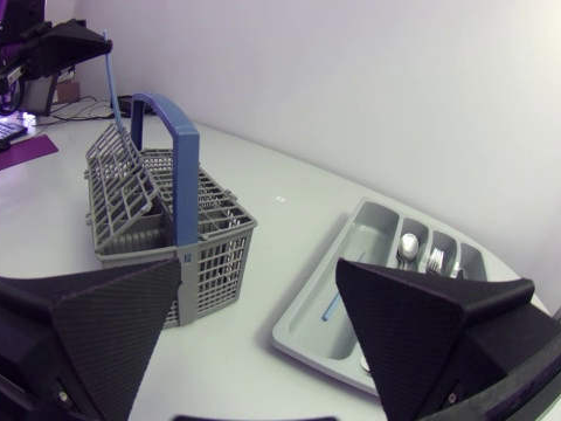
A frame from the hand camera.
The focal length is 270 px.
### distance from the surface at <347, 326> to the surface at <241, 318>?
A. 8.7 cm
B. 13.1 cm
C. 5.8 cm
B.

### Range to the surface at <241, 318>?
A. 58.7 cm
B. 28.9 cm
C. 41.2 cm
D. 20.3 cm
B.

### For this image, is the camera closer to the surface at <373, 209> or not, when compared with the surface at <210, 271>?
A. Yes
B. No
B.

